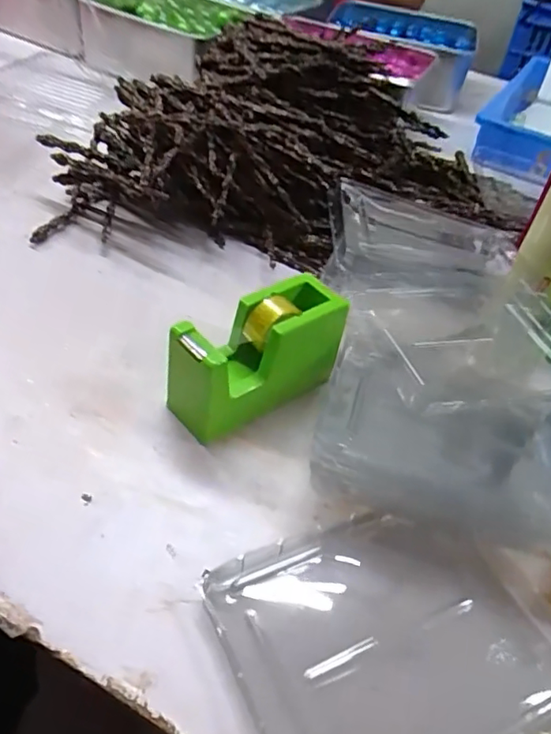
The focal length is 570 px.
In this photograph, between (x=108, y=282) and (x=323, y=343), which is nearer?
(x=323, y=343)

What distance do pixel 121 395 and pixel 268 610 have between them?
198mm

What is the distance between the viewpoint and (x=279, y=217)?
59.2 cm

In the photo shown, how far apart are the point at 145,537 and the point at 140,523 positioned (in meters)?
0.01

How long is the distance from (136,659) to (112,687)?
0.02 metres

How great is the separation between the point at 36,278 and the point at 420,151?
0.50 meters

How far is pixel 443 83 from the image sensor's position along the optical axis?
96.0 centimetres

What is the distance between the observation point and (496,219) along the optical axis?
26.02 inches

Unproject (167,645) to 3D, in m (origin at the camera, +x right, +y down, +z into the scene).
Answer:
(-0.059, 0.153, 0.298)

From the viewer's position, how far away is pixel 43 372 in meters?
0.43

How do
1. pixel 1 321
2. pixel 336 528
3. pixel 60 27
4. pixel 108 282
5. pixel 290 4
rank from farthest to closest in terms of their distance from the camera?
pixel 290 4 > pixel 60 27 > pixel 108 282 > pixel 1 321 > pixel 336 528

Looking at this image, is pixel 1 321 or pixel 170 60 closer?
pixel 1 321

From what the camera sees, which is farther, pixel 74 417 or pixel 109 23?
pixel 109 23

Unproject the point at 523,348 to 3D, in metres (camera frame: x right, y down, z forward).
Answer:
(0.220, -0.014, 0.521)

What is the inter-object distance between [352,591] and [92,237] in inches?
16.62

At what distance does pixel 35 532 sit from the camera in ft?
1.11

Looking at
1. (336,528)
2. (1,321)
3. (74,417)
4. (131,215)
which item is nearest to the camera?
(336,528)

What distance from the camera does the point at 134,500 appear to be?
0.36 metres

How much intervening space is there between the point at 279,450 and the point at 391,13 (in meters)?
0.90

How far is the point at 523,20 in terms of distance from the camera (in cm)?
127.7

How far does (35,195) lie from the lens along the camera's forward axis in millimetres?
609

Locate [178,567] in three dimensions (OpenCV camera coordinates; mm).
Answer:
(-59, 121, 332)

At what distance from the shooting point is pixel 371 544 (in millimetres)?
357
